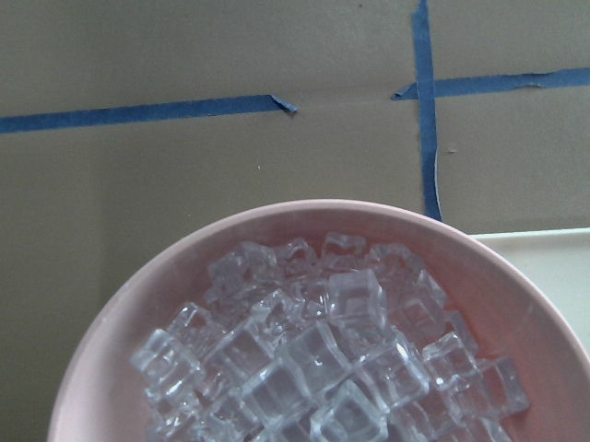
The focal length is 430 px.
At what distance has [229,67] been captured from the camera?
25.6 centimetres

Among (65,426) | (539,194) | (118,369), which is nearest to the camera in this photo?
(65,426)

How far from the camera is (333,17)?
25.3 cm

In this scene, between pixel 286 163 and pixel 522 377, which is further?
pixel 286 163

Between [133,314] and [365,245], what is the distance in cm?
10.2

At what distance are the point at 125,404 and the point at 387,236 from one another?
137mm

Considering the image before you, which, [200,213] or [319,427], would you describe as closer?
[319,427]

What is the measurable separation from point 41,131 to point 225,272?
0.163m

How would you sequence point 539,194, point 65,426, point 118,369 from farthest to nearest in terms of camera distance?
point 539,194 > point 118,369 > point 65,426

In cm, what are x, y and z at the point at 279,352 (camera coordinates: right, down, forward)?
(-0.7, 5.9, 18.9)

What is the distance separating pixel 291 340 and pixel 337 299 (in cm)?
2.7

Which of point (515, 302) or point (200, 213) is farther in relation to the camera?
point (200, 213)

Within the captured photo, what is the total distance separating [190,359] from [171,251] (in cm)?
6.5

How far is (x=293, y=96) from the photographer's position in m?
0.254

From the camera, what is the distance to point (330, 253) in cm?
19.4

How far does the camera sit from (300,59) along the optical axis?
0.254 metres

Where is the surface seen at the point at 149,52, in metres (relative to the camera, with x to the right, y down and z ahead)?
(-0.089, -0.102, 0.259)

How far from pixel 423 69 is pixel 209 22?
131mm

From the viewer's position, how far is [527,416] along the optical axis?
18.4 cm

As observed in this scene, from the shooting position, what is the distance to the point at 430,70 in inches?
9.84

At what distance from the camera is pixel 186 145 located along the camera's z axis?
0.843 feet

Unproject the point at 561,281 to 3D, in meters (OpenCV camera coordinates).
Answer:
(0.151, 0.035, 0.241)

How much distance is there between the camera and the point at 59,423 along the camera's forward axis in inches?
6.00
